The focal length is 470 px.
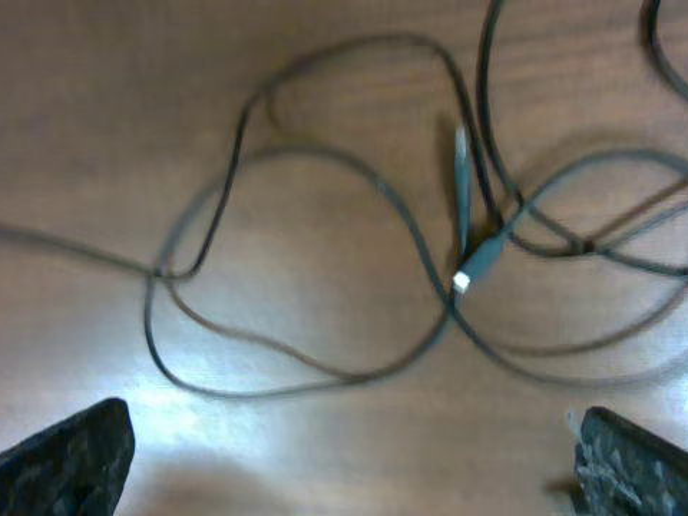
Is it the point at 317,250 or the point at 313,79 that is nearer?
the point at 313,79

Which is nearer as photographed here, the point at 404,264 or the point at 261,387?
the point at 404,264

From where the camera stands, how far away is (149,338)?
1.098ft

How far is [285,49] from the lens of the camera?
0.838ft

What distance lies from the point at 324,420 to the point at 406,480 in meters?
0.063

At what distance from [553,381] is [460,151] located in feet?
0.438

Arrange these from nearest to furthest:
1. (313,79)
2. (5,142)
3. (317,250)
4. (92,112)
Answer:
(313,79)
(317,250)
(92,112)
(5,142)

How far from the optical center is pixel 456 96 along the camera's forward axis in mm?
232

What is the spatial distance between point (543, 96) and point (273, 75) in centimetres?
14.4

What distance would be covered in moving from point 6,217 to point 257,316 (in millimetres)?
217

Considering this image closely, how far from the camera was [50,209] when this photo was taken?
1.111 feet

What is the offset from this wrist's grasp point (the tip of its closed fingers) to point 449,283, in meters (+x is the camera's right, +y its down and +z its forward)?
(0.055, -0.021, 0.159)

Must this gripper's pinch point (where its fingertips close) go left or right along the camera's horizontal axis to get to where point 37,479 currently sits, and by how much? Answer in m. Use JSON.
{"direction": "left", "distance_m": 0.048}

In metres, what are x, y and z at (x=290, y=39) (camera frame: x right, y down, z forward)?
(-0.029, -0.119, 0.254)

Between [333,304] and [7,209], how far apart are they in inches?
10.36

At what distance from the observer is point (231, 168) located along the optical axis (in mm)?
283

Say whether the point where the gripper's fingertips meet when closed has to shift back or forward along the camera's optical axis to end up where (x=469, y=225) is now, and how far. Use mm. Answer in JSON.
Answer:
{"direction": "forward", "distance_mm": 149}

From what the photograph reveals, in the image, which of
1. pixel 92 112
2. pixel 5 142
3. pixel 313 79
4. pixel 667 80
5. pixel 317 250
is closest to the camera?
pixel 667 80

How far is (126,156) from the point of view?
0.306 metres

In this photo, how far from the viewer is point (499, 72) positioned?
0.223 meters

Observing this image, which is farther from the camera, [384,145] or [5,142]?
[5,142]

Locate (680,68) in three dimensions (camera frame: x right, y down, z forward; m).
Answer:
(0.148, -0.084, 0.198)

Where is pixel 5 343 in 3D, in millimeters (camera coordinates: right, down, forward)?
(-278, 70, 388)

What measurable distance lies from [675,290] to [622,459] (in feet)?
0.593

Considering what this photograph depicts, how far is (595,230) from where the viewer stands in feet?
0.734

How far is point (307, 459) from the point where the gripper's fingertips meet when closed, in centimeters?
24.2

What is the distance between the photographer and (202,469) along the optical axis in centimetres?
34.7
